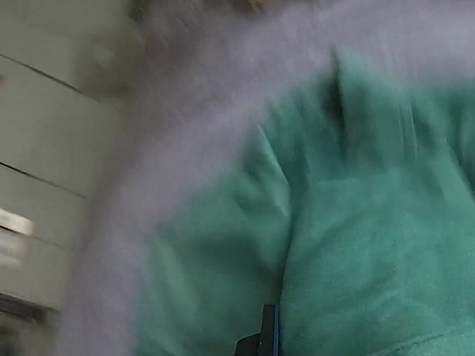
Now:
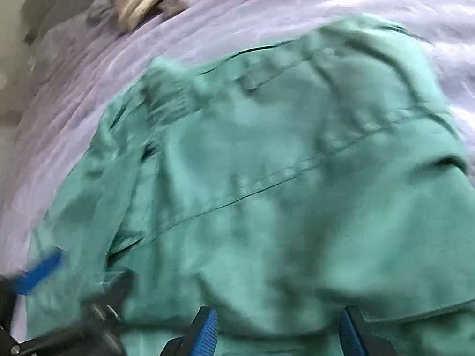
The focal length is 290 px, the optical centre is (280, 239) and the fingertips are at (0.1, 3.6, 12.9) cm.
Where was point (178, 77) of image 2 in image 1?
[391, 95]
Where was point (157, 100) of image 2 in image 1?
[361, 120]
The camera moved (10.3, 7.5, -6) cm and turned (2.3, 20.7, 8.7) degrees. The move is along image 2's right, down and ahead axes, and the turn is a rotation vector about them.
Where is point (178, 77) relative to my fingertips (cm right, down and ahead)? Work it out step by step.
Same point in image 1: (391, 95)
Lens distortion: too large to triangulate
Depth by eye ≈ 25.4 cm
Right of the camera ≈ -10.6 cm
Down from the camera ≈ -16.9 cm
Offset = (right, down, depth) − fingertips = (-10.6, -16.9, 25.4) − (0.1, 3.6, 12.9) = (-10.7, -20.5, 12.5) cm
Between the fingers? no
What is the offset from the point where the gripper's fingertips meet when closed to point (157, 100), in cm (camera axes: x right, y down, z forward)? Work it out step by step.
Same point in image 1: (361, 120)
Lens distortion: too large to triangulate
Depth by eye ≈ 25.3 cm
Right of the camera ≈ -12.6 cm
Down from the camera ≈ -14.3 cm
Offset = (right, down, depth) − fingertips = (-12.6, -14.3, 25.3) − (0.1, 3.6, 12.9) = (-12.7, -17.9, 12.4) cm
Between the fingers? no
